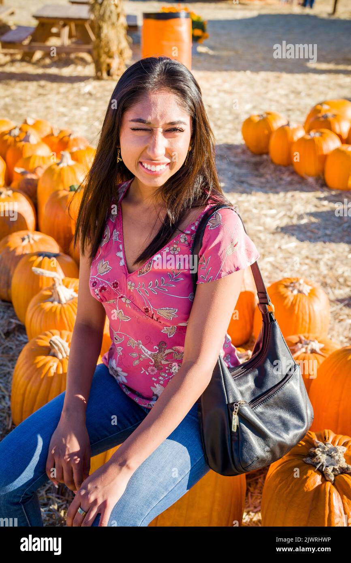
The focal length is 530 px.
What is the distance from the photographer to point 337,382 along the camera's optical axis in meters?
2.59

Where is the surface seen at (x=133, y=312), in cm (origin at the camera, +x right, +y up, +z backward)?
(-15, -12, -194)

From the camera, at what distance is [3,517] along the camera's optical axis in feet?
6.14

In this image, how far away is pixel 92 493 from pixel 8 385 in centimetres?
175

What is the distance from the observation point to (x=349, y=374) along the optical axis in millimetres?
2555

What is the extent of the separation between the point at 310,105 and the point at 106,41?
3.82 metres

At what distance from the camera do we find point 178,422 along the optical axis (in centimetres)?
175

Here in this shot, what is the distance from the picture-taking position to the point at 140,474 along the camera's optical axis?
1728mm

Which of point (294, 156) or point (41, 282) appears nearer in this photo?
point (41, 282)

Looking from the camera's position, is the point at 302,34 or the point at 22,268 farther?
the point at 302,34

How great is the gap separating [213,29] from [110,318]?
16.9 m

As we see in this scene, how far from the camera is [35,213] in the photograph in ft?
14.9

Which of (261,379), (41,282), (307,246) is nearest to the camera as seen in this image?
(261,379)

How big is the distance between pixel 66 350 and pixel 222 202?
4.22 feet

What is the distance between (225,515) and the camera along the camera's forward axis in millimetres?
2209

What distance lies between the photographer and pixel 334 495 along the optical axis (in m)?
1.98

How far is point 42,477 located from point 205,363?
736mm

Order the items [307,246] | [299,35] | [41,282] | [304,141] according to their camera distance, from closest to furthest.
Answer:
[41,282]
[307,246]
[304,141]
[299,35]

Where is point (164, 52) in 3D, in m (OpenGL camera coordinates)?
(-0.17, 3.54, -8.11)

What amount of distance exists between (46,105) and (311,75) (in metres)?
5.74

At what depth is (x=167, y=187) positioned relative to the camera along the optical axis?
1.95 m

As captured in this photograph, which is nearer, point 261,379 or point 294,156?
point 261,379

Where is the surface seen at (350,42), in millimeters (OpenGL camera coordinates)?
(4986, 6812, -14977)
